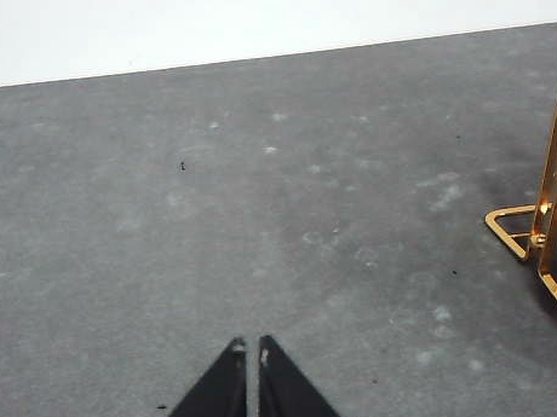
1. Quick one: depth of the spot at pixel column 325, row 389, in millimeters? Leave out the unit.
258
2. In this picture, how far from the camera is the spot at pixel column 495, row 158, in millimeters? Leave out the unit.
438
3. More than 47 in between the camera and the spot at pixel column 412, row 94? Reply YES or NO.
NO.
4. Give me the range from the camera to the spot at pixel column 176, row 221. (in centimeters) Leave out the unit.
38.9
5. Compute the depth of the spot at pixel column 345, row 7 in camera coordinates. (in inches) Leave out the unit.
27.2
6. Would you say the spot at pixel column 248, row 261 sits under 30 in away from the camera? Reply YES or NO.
YES.
